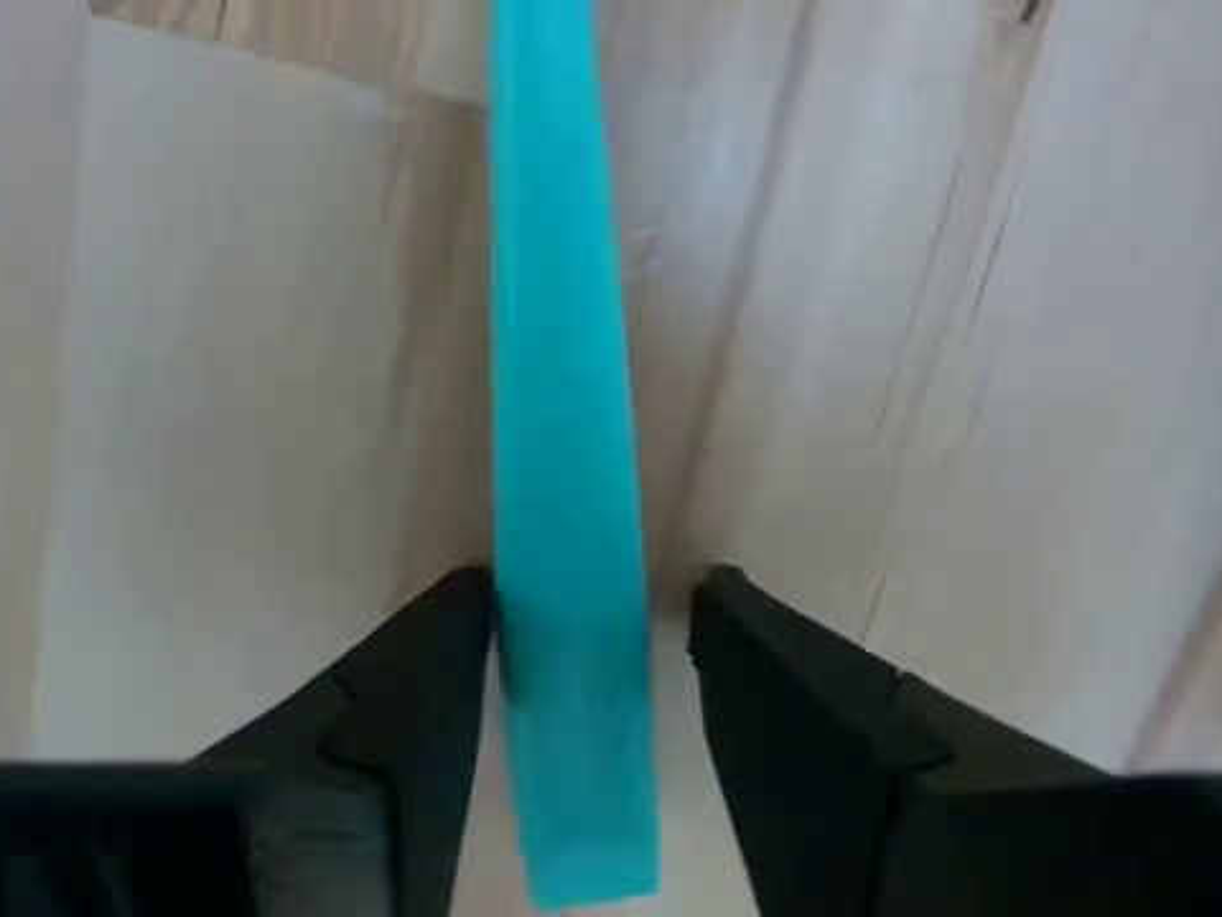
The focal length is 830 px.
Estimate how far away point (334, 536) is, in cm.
9.8
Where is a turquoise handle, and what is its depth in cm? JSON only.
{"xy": [568, 564], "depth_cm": 8.9}
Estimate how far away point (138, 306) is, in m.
0.089
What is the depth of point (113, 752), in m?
0.103
